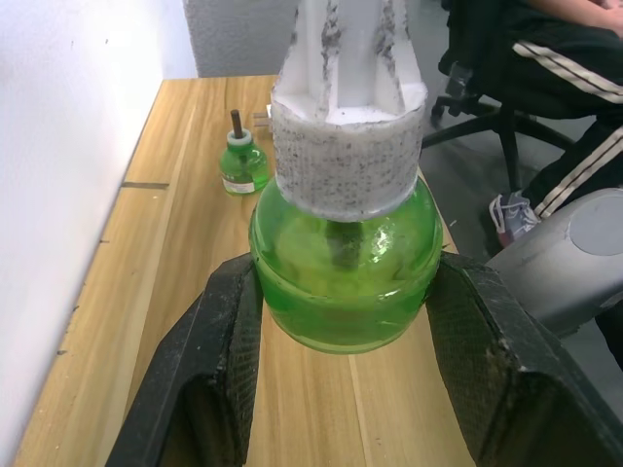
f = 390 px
deeper of the spot at pixel (358, 435) and the spot at pixel (362, 212): the spot at pixel (358, 435)
Euclidean the spot at pixel (344, 408)–the spot at pixel (154, 145): 12.8 inches
depth to the spot at pixel (318, 291): 3.1 inches
